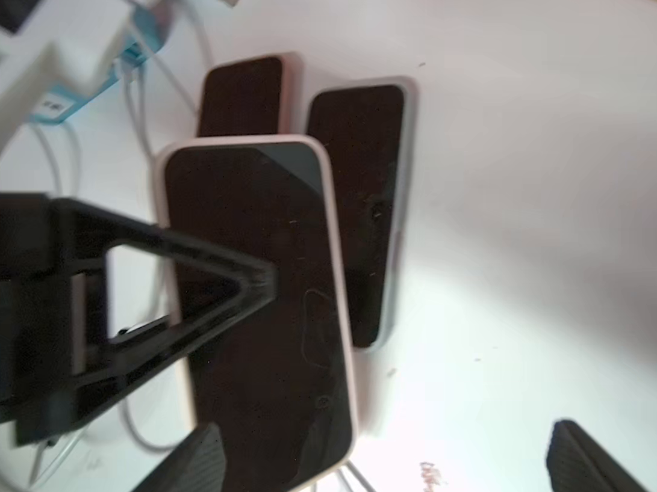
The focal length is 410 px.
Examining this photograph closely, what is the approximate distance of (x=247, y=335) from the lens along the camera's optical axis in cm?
18.7

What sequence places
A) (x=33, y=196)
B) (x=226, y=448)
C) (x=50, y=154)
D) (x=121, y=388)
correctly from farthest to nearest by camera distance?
1. (x=50, y=154)
2. (x=226, y=448)
3. (x=121, y=388)
4. (x=33, y=196)

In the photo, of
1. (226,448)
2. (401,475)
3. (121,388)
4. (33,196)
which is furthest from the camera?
(401,475)

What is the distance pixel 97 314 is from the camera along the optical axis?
151 millimetres

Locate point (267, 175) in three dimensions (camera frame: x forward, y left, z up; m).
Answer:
(0.189, 0.026, 0.031)

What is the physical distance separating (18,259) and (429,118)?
195mm

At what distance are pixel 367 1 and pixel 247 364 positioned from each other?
230 mm

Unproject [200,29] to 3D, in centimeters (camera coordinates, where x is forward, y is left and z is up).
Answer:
(35.4, 10.7, 17.4)

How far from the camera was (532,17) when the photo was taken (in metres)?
0.21

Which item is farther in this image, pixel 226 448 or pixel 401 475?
pixel 401 475

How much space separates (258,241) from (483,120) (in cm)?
13.6

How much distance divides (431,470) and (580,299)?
0.348 feet

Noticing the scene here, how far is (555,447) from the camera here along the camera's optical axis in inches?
3.56

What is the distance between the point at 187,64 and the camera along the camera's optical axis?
355 millimetres

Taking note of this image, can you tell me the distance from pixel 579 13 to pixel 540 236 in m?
0.12

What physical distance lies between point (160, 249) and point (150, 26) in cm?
29.2

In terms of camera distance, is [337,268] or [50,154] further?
[50,154]

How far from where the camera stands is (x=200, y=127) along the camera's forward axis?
1.018ft

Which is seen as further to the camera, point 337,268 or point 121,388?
point 337,268

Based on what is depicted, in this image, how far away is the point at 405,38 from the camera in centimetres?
24.9

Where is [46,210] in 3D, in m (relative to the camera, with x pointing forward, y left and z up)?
(0.135, 0.084, 0.011)

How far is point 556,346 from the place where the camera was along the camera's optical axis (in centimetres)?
18.0

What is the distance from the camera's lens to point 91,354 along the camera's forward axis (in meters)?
0.15
